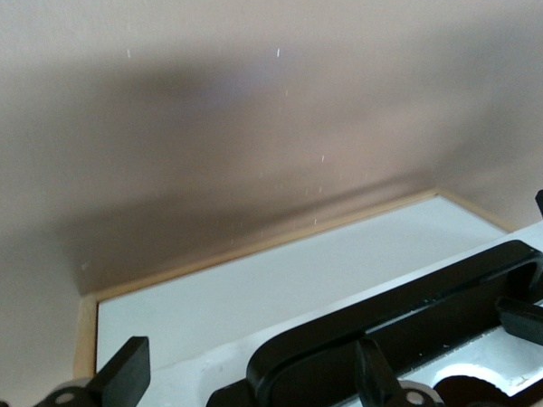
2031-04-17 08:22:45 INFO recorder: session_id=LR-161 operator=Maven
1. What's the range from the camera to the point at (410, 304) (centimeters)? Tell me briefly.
15.5 centimetres.
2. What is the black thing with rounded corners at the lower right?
It looks like a black frame or housing, probably part of the gripper that the camera is mounted on.
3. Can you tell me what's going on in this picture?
The camera looks past black gripper parts at a white surface with a light wood border, with soft shadows falling on a beige-grey wall behind it.
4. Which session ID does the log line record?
The session ID is LR-161.
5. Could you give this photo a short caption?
A white board with a pale wooden edge against a plain wall, seen past black gripper parts.
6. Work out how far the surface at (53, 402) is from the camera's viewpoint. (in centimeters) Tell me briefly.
It's 10.0 centimetres away.
